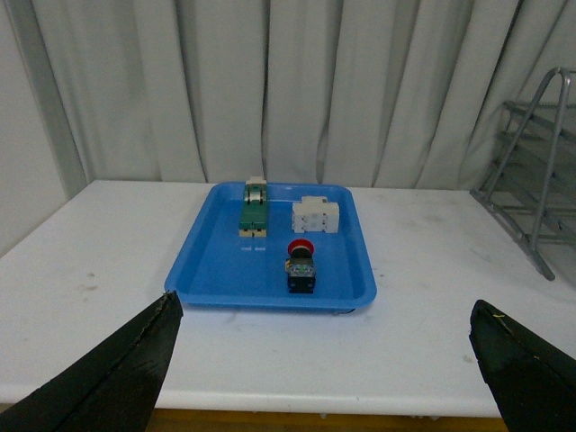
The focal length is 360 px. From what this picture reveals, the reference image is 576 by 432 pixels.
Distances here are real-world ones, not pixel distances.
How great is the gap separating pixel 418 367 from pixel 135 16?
66.7 cm

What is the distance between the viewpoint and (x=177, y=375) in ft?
1.211

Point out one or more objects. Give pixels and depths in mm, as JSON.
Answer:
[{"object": "green-and-beige block", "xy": [255, 211], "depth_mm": 604}, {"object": "button", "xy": [301, 264], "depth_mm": 478}, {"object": "white block", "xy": [315, 216], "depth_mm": 591}, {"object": "blue tray", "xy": [221, 274], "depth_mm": 509}]

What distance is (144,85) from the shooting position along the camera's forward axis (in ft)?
2.160

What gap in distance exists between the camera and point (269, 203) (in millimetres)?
691

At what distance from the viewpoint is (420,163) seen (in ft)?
2.376

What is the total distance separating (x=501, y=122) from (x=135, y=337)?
758 mm

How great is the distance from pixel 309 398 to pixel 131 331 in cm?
31.5

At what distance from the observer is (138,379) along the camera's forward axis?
78 mm

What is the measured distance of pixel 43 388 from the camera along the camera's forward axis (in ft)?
0.213

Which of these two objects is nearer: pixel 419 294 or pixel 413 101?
pixel 419 294

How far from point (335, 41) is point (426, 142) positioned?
259 millimetres

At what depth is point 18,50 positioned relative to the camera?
1.872 feet

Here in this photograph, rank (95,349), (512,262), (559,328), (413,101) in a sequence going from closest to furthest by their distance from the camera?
(95,349)
(559,328)
(512,262)
(413,101)

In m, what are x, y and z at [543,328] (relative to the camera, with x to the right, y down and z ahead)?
(0.312, 0.131, 0.435)

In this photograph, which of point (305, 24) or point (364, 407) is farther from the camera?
point (305, 24)

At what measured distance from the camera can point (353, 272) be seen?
50.7cm

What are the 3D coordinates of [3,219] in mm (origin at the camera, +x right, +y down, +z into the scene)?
(-443, -3, 553)
